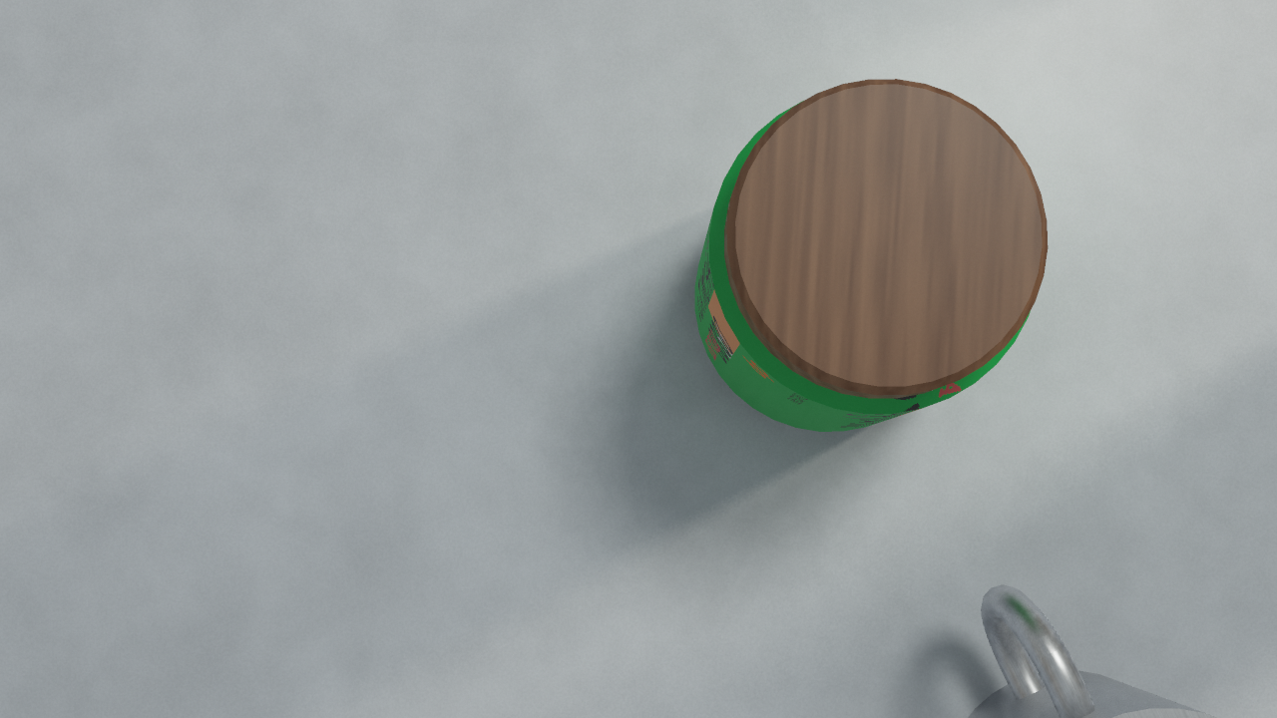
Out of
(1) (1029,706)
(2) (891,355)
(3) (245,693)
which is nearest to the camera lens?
(2) (891,355)

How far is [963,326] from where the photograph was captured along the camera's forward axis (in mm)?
355

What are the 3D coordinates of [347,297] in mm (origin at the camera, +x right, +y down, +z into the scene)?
(-96, -20, 475)

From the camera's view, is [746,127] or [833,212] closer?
[833,212]

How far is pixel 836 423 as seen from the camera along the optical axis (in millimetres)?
419

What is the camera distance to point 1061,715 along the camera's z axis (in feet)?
1.285

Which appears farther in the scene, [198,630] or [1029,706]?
[198,630]

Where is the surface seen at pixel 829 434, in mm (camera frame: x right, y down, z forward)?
(63, 25, 471)

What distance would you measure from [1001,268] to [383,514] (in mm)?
219

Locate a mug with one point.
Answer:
[1054,671]

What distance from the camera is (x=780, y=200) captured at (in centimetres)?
35.8

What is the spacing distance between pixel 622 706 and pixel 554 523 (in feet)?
0.206

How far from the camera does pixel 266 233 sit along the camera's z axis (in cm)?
47.7

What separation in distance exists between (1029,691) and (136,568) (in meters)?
0.285

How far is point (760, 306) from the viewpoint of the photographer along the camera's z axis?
355 millimetres

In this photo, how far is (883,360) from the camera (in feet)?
1.161

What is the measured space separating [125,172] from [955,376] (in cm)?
28.7

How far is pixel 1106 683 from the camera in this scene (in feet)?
1.409
